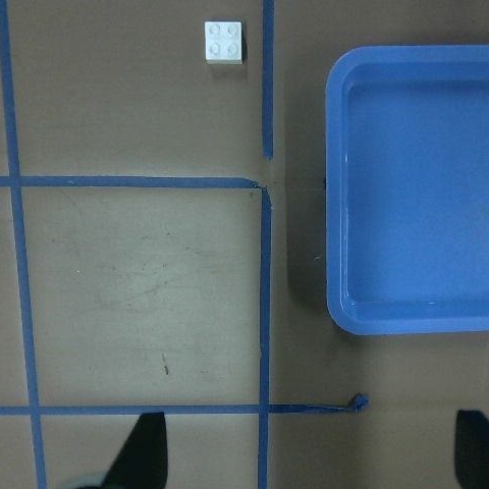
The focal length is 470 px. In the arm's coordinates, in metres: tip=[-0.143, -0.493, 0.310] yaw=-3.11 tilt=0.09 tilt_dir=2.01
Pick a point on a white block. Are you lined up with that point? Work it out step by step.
White block: pixel (223, 36)
Going straight down, the gripper lands at: (277, 244)
Gap right in the picture ≈ -0.048 m
Gap up in the picture ≈ 0.194 m
Picture right, in the arm's axes = (cos(yaw), sin(yaw)) = (cos(-3.11), sin(-3.11)) = (-1.000, -0.032)
Picture up, in the arm's axes = (-sin(yaw), cos(yaw)) = (0.032, -1.000)
Move = gap right × picture right + gap up × picture up = -0.048 × (-1.000, -0.032) + 0.194 × (0.032, -1.000) = (0.054, -0.192) m
New position = tip + move = (-0.143, -0.493) + (0.054, -0.192) = (-0.089, -0.685) m
Distance to move = √(0.054² + (-0.192)²) = 0.199 m
Lined up (within 0.02 m)? 0.199 ≥ 0.02, so no
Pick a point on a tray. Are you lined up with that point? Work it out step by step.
Tray: pixel (463, 148)
Going straight down, the gripper lands at: (277, 244)
Gap right in the picture ≈ 0.182 m
Gap up in the picture ≈ 0.093 m
Picture right, in the arm's axes = (cos(yaw), sin(yaw)) = (cos(-3.11), sin(-3.11)) = (-1.000, -0.032)
Picture up, in the arm's axes = (-sin(yaw), cos(yaw)) = (0.032, -1.000)
Move = gap right × picture right + gap up × picture up = 0.182 × (-1.000, -0.032) + 0.093 × (0.032, -1.000) = (-0.179, -0.099) m
New position = tip + move = (-0.143, -0.493) + (-0.179, -0.099) = (-0.322, -0.592) m
Distance to move = √((-0.179)² + (-0.099)²) = 0.205 m
Lined up (within 0.02 m)? 0.205 ≥ 0.02, so no
